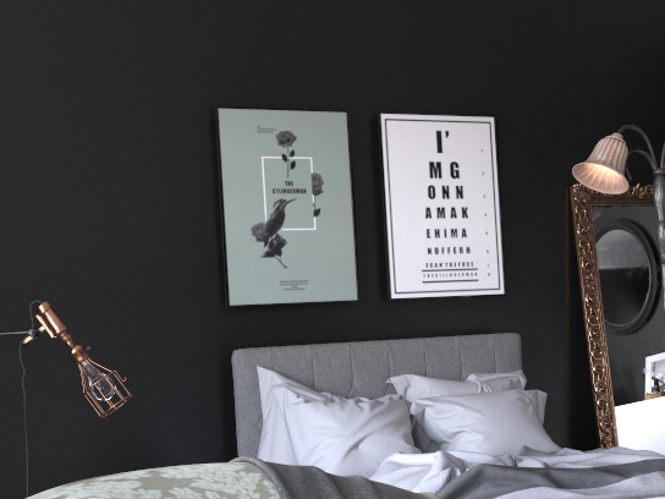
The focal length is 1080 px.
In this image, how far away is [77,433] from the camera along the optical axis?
538 centimetres

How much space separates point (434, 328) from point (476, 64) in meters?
1.60

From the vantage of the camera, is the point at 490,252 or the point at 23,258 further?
the point at 490,252

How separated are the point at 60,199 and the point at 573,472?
2.90m

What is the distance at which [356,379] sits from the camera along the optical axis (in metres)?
5.87

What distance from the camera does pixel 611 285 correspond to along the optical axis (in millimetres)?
6772

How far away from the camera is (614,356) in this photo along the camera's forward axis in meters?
6.68

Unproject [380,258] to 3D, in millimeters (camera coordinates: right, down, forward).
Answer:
(274, 55, 6205)

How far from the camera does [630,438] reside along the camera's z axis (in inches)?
261

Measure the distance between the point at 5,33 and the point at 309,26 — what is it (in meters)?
1.67

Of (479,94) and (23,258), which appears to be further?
(479,94)

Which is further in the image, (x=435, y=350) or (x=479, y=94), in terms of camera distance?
(x=479, y=94)

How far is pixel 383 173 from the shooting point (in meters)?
6.20

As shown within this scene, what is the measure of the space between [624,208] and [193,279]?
2.86 metres

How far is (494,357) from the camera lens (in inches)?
246

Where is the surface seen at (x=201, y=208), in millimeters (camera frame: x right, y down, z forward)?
(-699, -215, 5782)

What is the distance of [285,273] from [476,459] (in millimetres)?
1602

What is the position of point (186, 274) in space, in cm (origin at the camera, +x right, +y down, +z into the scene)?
(-77, 13, 571)

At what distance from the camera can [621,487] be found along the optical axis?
3.99 meters

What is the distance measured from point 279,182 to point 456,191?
111 centimetres

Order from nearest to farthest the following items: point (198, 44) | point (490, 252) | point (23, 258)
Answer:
point (23, 258) → point (198, 44) → point (490, 252)

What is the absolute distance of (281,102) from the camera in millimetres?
6045

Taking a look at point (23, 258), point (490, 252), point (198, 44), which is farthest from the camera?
point (490, 252)
